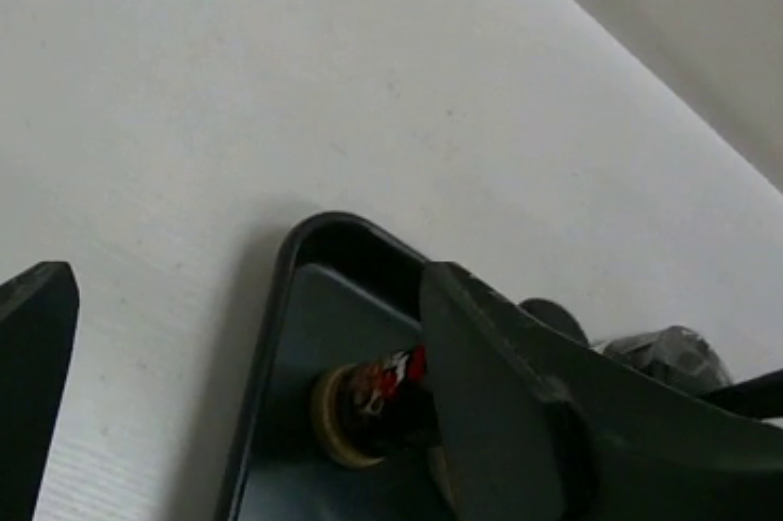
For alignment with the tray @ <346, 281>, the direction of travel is right.
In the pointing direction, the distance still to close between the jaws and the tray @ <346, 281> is 12.0 centimeters.
